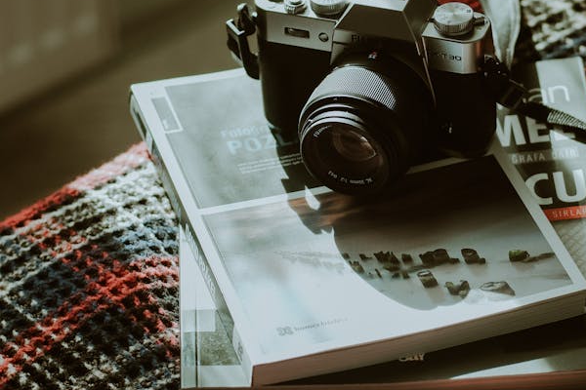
- Please tell me the depth of the camera lens as seen from the camera. No need to be exact.
- 0.76 m
- Estimate how far the magazine @ x=480, y=360 lies from point x=585, y=172 in the physical scene. No need to be exact.
- 0.13 m
- Taking 0.54 m as the threshold, is the camera strap @ x=515, y=94 beyond it from the camera?
- yes
- Give me the range from the camera to the magazine @ x=480, y=360. No need to be exact.
- 0.74 m
- From where this photo was taken, how far away is the stack of magazines? No need to be exact.
- 0.76 m
- Along the viewing direction, how far away is the silver and black camera @ x=369, y=76? No need to be exact.
- 0.78 m
- what is distance of point x=585, y=172 to the camera
No need to be exact.
- 0.82 m
